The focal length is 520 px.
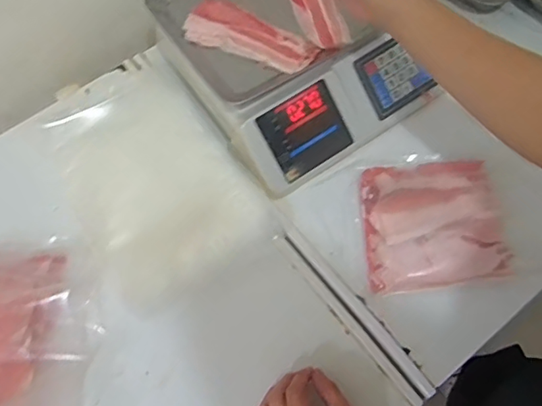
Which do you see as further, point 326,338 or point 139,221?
point 139,221

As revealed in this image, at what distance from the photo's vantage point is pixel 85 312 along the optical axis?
64.0cm

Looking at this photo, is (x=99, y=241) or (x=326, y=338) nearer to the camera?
(x=326, y=338)

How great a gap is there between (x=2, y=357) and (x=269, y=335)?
29.6cm

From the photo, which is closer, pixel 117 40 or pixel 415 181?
pixel 415 181

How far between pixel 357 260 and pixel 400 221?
74 millimetres

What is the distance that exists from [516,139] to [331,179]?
26.1 centimetres

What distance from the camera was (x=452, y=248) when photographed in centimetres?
63.1

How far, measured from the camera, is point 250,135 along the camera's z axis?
0.674m

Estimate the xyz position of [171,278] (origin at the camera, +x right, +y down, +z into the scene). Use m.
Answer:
(-0.123, 0.094, 0.664)

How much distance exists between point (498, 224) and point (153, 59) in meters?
0.564

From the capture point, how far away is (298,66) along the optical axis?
660mm

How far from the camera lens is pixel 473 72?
0.521 meters

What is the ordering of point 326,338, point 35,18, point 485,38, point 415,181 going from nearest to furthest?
point 485,38, point 326,338, point 415,181, point 35,18

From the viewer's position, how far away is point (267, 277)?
2.152 feet

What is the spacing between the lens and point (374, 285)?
63.6 cm

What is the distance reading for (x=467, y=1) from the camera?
2.658 ft

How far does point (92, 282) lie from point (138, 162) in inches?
6.94

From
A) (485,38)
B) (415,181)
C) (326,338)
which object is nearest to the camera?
(485,38)

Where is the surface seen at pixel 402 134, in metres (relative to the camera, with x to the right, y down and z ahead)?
(0.185, -0.096, 0.726)

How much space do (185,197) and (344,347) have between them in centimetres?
28.3

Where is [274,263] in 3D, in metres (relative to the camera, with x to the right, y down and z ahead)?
(0.005, 0.076, 0.662)

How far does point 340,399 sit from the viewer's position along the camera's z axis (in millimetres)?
547
